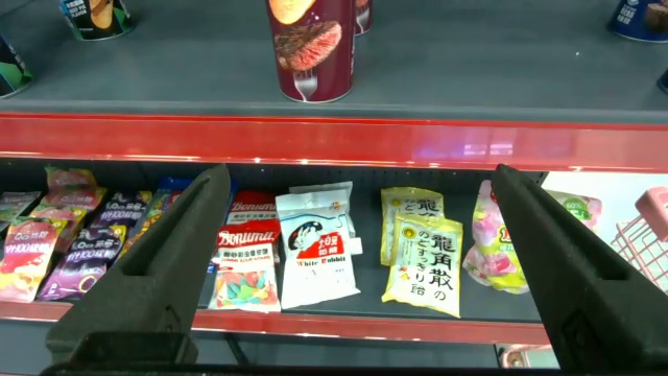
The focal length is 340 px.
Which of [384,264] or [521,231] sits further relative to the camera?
[384,264]

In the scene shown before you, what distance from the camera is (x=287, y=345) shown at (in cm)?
92.3

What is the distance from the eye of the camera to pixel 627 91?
0.944ft

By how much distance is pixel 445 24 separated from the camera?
388 mm

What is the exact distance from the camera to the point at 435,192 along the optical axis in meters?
0.73

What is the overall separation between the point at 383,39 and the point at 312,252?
0.39 m

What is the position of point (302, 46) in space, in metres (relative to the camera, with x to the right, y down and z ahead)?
(-0.020, -0.101, 0.244)

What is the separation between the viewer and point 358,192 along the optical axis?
2.496 ft

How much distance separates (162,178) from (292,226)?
340 mm

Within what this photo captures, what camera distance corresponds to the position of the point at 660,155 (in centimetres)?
26.8

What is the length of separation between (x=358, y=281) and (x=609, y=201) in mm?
417

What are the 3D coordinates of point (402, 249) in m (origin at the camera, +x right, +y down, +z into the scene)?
(0.135, 0.114, 0.635)

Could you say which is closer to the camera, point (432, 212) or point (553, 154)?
point (553, 154)

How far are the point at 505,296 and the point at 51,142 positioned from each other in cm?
68.3

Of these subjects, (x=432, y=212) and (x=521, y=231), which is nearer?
(x=521, y=231)

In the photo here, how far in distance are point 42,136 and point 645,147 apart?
19.66 inches

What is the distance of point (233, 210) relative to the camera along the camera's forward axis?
0.71 meters

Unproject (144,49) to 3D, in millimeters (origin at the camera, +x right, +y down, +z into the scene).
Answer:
(-200, -150, 369)

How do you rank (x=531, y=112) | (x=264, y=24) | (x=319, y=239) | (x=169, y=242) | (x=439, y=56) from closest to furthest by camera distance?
1. (x=169, y=242)
2. (x=531, y=112)
3. (x=439, y=56)
4. (x=264, y=24)
5. (x=319, y=239)

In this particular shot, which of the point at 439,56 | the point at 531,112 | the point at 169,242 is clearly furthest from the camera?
the point at 439,56

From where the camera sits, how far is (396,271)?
1.986 feet

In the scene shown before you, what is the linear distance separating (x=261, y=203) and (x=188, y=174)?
0.621 ft

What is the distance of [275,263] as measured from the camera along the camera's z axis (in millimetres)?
630
